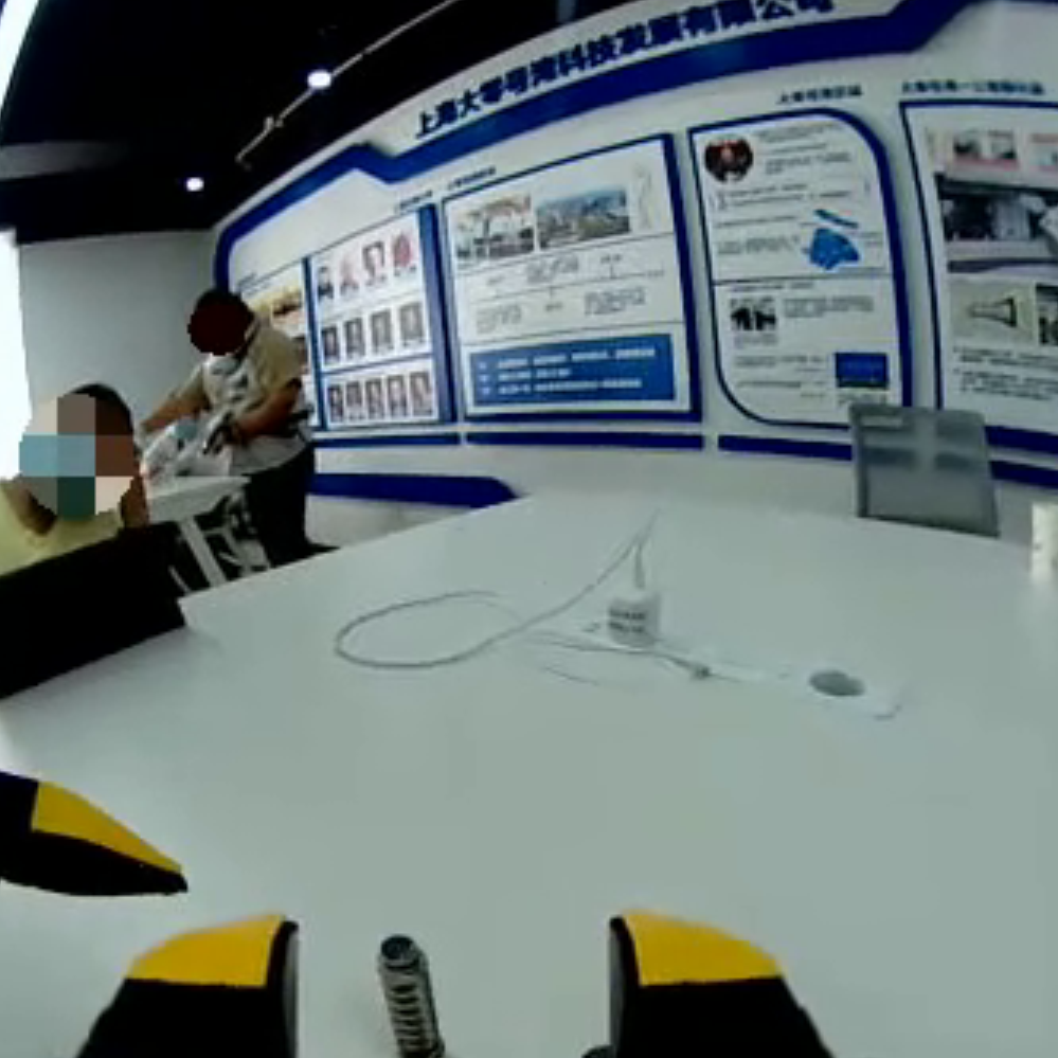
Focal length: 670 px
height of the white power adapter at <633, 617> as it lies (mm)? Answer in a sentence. Its top is 41mm up.
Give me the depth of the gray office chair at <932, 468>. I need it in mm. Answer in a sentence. The depth is 1428mm.
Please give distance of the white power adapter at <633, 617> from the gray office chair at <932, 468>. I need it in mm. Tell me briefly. Best guess: 1512mm.
